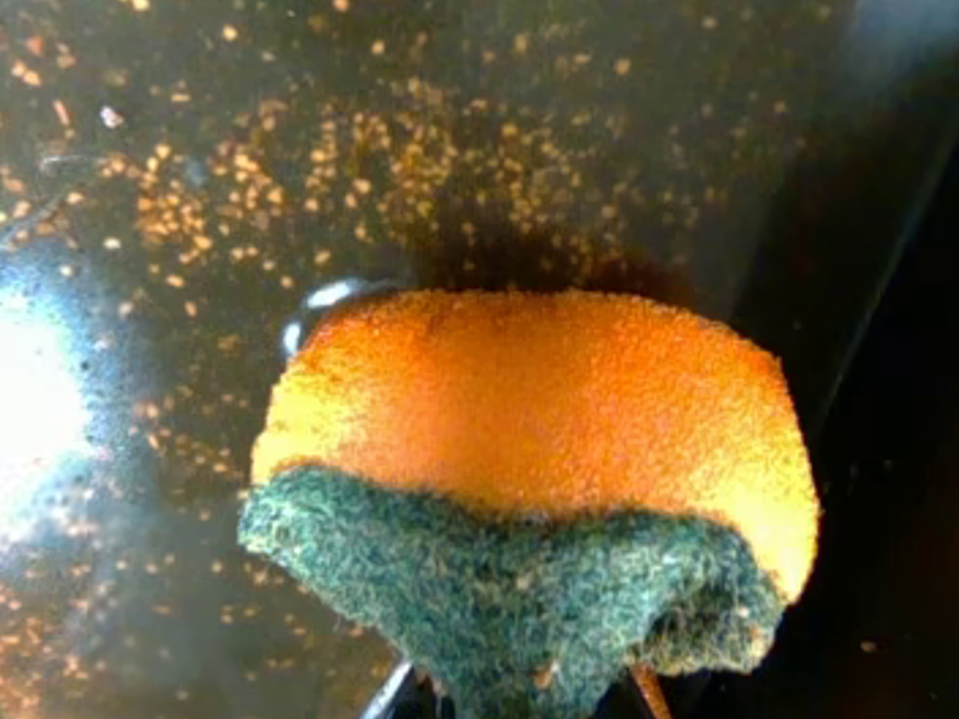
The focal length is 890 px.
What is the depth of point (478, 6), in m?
0.080
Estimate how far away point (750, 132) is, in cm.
9.1
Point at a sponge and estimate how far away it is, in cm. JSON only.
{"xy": [532, 499], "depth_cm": 7.3}
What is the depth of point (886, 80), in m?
0.091
